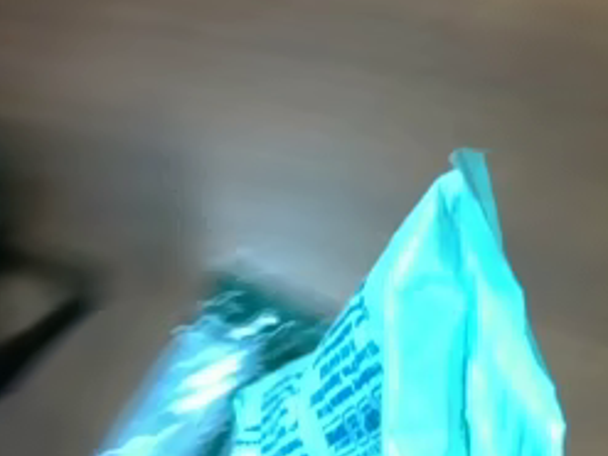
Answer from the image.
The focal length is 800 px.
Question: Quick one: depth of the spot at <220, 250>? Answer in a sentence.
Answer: The camera depth at the spot at <220, 250> is 545mm.

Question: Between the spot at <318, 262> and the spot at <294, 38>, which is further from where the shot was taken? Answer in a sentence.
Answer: As for the spot at <294, 38> and the spot at <318, 262>, the farther away is the spot at <294, 38>.

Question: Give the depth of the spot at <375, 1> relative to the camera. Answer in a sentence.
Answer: The z-distance from the camera to the spot at <375, 1> is 588mm.

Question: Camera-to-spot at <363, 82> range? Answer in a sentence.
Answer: By my estimate, the spot at <363, 82> is 559mm from the camera.

